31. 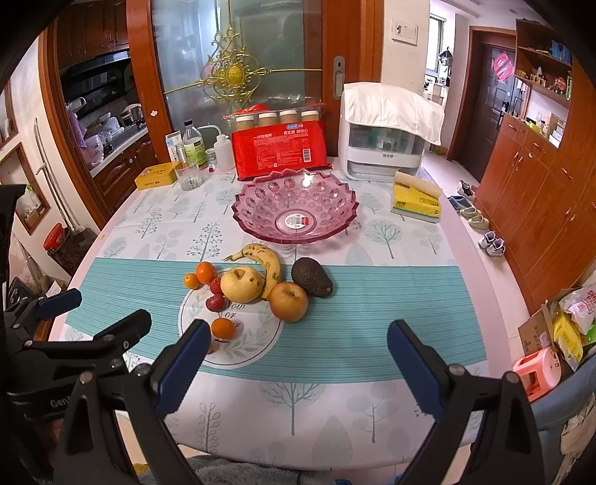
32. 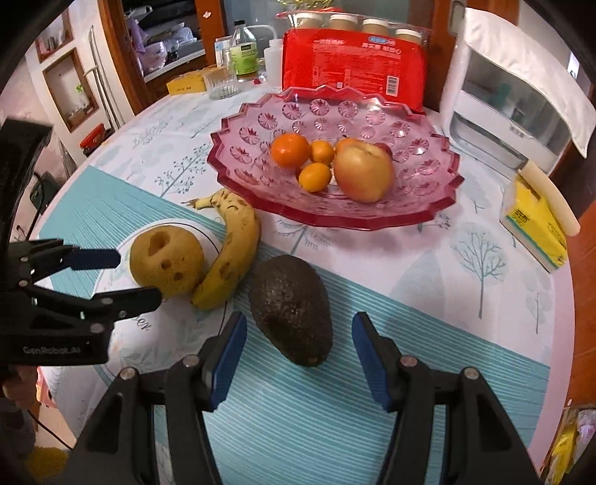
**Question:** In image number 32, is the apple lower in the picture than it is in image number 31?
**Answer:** No

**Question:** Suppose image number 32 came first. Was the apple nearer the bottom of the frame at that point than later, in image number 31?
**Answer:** No

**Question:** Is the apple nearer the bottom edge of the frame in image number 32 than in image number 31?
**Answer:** No

